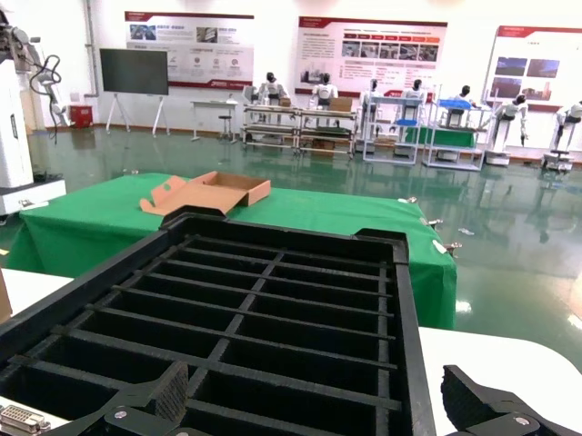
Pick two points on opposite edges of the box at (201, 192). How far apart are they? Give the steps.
Real span ≈ 41.1 cm
Edges: (151, 194), (269, 191)
Span in the image = √((269 − 151)² + (194 − 191)²) = 118 px
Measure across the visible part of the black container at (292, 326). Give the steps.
Real span ≈ 34.6 cm
Edges: (12, 319), (416, 323)
Span in the image = √((416 − 12)² + (323 − 319)²) = 404 px
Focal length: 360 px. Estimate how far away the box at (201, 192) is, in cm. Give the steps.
Distance from the camera = focal length × real span ÷ span in the image = 360 × 41.1 ÷ 118 = 125.4 cm
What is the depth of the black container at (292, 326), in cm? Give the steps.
Distance from the camera = focal length × real span ÷ span in the image = 360 × 34.6 ÷ 404 = 30.8 cm
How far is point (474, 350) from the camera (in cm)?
47.3
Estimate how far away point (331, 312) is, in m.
0.365
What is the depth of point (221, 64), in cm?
588.6
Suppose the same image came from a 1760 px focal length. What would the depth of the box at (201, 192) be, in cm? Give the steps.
Distance from the camera = focal length × real span ÷ span in the image = 1760 × 41.1 ÷ 118 = 613.0 cm
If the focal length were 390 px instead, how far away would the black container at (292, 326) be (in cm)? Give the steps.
Distance from the camera = focal length × real span ÷ span in the image = 390 × 34.6 ÷ 404 = 33.4 cm
